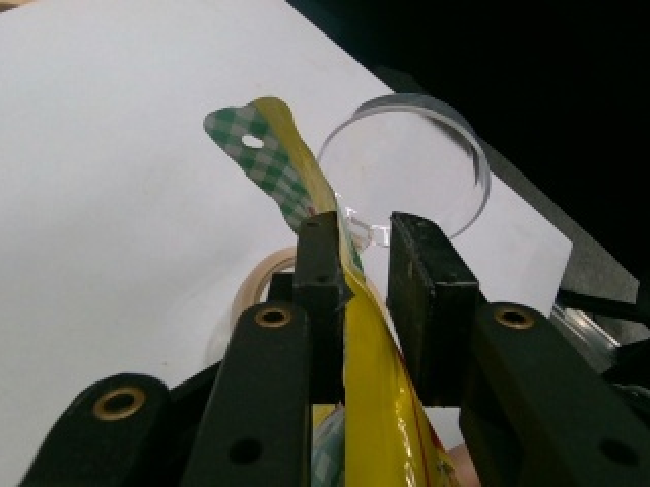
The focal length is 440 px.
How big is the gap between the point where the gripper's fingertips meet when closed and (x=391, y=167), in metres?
0.105

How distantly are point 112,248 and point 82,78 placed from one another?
14.5 centimetres

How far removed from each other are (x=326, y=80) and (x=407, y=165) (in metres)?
0.265

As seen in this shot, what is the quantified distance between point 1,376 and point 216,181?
0.182 meters

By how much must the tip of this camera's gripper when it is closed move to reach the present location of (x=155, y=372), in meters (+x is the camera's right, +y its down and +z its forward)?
(-0.111, 0.076, 0.152)

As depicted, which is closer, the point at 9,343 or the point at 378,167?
the point at 378,167

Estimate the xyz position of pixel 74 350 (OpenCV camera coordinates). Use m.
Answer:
(-0.145, 0.062, 0.252)

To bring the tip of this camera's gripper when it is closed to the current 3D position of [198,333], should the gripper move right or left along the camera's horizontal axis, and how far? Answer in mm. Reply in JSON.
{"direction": "left", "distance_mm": 91}

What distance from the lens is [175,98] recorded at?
14.03 inches

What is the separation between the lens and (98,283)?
27.3 centimetres

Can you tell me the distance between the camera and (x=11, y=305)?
24.9 centimetres

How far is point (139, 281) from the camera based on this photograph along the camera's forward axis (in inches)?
11.14

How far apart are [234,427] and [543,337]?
0.049 m

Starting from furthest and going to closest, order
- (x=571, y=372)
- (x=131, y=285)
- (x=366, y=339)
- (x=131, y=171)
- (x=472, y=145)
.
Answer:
(x=131, y=171) → (x=131, y=285) → (x=472, y=145) → (x=366, y=339) → (x=571, y=372)

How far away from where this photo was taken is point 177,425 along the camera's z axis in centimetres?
6.5

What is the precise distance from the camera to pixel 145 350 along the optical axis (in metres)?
0.267

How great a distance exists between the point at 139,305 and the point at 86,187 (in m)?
0.091

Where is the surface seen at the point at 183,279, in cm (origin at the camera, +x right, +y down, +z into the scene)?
(-9.5, 2.4, 29.5)

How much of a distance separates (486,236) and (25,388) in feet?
1.240

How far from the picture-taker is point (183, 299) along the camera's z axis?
0.290m

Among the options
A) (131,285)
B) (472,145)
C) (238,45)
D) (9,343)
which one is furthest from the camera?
(238,45)

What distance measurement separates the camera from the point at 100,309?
10.51 inches

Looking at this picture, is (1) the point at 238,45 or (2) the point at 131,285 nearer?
(2) the point at 131,285

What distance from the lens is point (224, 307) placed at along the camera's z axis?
11.71 inches

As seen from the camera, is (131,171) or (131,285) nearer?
(131,285)

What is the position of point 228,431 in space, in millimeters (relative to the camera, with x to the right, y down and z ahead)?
(-11, 22, 52)

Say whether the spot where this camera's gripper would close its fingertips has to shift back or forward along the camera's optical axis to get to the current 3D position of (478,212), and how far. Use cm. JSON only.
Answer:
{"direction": "forward", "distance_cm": 9.9}
